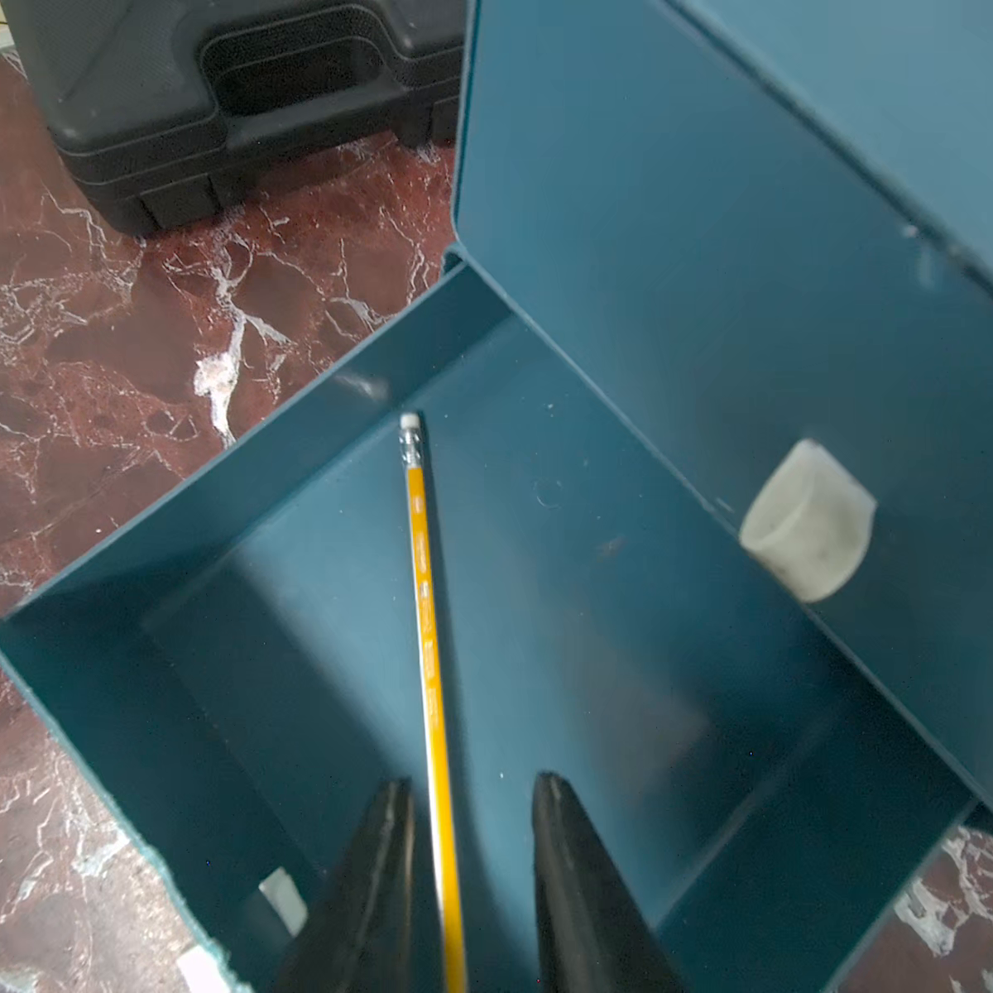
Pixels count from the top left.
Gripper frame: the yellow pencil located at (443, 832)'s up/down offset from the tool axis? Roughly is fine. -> 0.08 meters down
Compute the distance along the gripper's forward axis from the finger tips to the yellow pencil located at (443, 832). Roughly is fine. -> 0.05 meters
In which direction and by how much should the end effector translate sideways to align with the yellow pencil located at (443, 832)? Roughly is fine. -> 0.01 meters to the left
